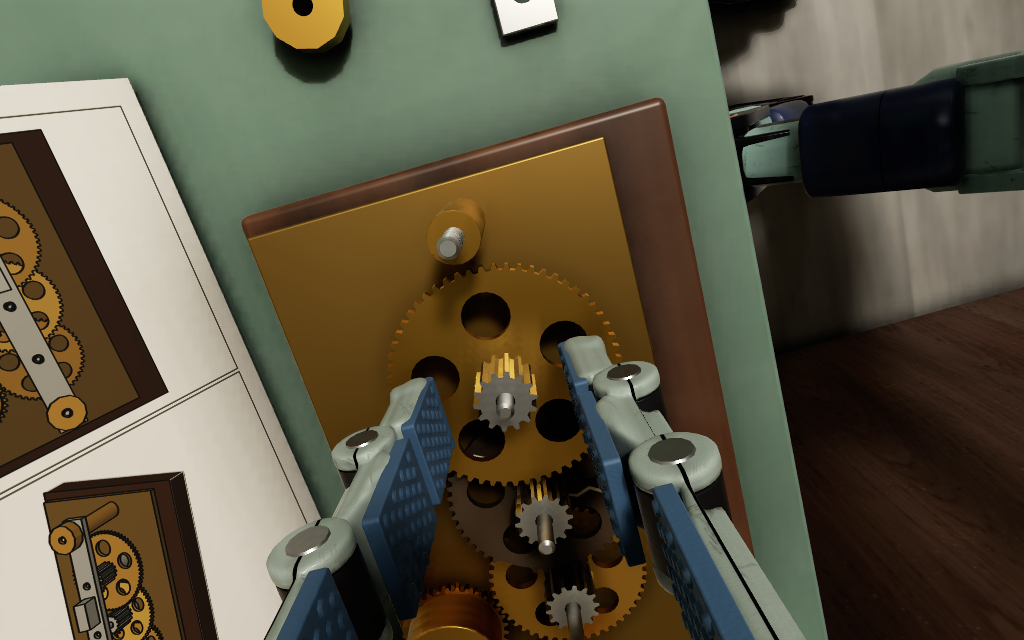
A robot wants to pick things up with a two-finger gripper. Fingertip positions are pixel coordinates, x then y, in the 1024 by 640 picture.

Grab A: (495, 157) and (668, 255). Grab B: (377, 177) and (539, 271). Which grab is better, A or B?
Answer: B

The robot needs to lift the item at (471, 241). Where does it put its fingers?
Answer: [[408, 196], [511, 253]]

